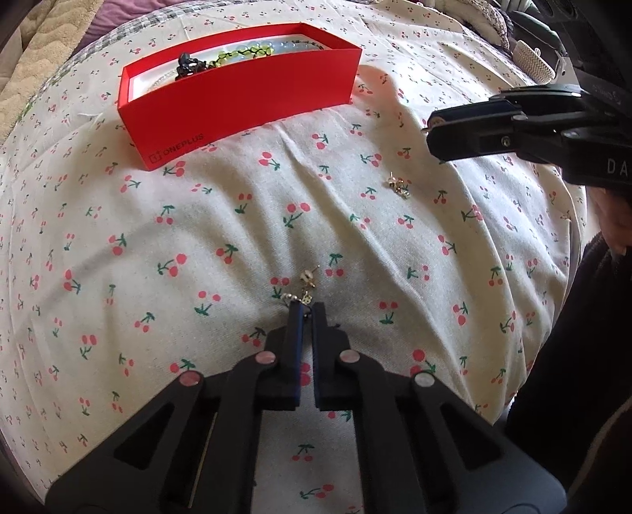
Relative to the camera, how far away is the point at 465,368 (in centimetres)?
10.6

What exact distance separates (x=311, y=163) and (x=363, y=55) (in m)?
0.229

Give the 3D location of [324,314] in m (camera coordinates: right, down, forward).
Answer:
(0.008, 0.029, 0.104)

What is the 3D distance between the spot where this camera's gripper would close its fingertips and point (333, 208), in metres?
0.062

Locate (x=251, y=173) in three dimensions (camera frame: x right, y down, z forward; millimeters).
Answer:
(-33, -47, 143)

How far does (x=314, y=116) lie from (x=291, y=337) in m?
0.162

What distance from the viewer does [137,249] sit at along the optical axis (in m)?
0.113

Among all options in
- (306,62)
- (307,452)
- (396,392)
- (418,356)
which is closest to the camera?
(396,392)

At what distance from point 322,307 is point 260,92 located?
0.140 m

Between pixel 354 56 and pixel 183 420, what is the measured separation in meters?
0.227

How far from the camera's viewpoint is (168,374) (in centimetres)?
9.1

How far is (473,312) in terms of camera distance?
0.392 feet

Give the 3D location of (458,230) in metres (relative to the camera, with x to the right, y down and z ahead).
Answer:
(0.102, -0.013, 0.139)

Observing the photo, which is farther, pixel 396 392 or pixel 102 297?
pixel 102 297

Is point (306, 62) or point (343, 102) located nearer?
point (306, 62)

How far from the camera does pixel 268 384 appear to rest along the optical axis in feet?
0.223

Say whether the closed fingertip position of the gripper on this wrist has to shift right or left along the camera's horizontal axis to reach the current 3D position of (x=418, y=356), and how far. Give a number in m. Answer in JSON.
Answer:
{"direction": "right", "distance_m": 0.059}

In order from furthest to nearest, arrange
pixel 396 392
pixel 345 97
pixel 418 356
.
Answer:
pixel 345 97
pixel 418 356
pixel 396 392

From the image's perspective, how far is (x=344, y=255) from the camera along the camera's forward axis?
0.129 m

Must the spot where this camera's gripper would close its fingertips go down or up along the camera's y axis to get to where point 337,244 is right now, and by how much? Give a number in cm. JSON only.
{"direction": "up", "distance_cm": 3.8}

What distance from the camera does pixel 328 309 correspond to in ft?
0.381

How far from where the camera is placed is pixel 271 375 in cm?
7.2

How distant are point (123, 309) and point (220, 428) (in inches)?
3.69

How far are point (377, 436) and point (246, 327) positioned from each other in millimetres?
79

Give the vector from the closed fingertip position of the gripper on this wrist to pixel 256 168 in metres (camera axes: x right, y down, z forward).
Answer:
(-0.031, -0.086, 0.014)

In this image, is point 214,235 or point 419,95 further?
point 419,95

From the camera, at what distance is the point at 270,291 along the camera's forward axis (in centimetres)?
11.8
